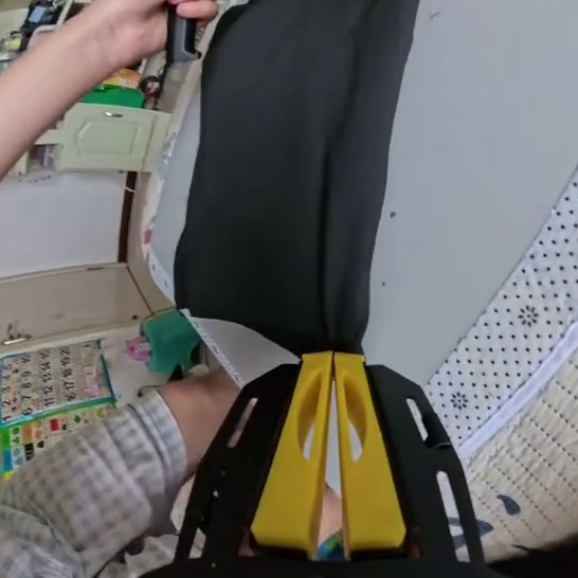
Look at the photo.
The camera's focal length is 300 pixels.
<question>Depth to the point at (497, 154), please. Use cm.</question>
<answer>13 cm.</answer>
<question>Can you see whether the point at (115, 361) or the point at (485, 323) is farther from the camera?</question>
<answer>The point at (115, 361).</answer>
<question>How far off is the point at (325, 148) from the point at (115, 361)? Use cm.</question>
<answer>167 cm.</answer>
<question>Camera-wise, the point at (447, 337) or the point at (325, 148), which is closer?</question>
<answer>The point at (447, 337).</answer>
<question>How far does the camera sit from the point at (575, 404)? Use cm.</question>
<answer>10 cm.</answer>
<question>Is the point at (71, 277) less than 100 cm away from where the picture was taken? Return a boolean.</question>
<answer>False</answer>
